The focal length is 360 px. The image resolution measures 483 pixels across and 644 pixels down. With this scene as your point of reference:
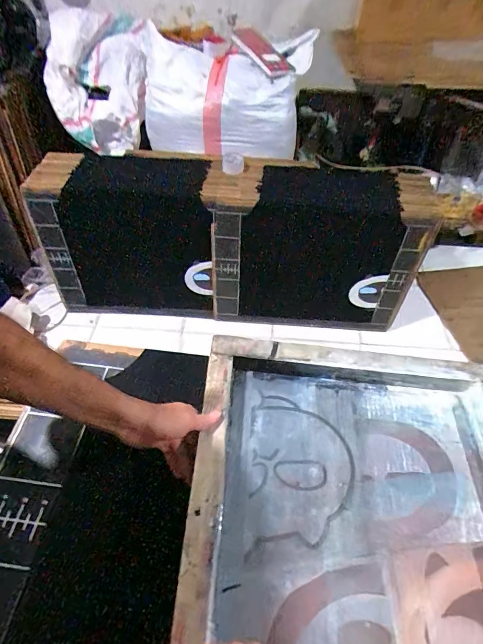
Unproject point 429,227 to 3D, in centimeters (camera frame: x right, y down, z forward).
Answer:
(67.6, -34.1, 131.0)

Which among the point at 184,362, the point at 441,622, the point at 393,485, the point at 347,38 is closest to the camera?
the point at 441,622

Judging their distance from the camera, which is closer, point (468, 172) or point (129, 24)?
point (129, 24)

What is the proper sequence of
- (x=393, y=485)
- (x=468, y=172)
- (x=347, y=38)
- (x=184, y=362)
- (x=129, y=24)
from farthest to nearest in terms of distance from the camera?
(x=468, y=172) → (x=129, y=24) → (x=347, y=38) → (x=184, y=362) → (x=393, y=485)

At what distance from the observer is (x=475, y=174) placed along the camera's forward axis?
193.0cm

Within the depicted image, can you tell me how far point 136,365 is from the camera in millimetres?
659

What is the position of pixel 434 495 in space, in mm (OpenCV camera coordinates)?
(276, 249, 522)

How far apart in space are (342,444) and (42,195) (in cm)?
138.6

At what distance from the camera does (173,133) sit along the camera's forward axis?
1.421 meters

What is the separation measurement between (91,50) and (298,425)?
1.731 m

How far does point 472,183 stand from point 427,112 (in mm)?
477

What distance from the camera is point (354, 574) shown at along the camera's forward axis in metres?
0.454

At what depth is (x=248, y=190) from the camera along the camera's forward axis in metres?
1.339

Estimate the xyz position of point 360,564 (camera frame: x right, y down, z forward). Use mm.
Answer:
(151, 307, 462)

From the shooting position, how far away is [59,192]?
1.397 metres

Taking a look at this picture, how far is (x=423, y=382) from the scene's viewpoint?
608 mm

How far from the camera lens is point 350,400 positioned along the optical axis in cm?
59.7

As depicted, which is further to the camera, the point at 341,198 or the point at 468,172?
the point at 468,172

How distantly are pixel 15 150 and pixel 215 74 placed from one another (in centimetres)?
88.0

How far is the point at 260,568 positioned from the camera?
449 millimetres

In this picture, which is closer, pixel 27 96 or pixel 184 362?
pixel 184 362

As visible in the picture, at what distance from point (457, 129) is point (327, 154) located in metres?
0.959
